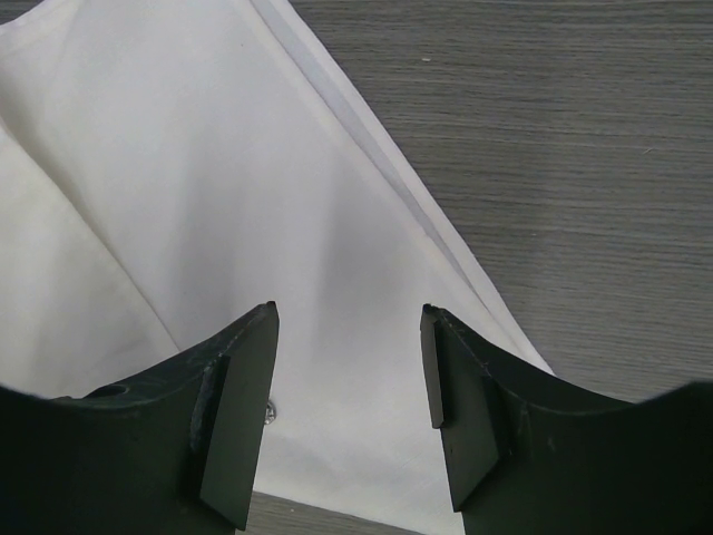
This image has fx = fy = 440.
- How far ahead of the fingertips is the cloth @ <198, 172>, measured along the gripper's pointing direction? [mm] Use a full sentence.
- The approach-axis offset between the TCP and the cloth @ <198, 172> is 123 millimeters.
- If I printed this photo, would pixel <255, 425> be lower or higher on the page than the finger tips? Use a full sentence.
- Pixel <255, 425> is lower in the photo.
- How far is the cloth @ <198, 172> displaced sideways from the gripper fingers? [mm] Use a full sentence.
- Laterally, the cloth @ <198, 172> lies away from the gripper tips by 91 millimeters to the left.
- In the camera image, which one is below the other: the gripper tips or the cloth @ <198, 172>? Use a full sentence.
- The gripper tips appear below the cloth @ <198, 172> in the camera image.
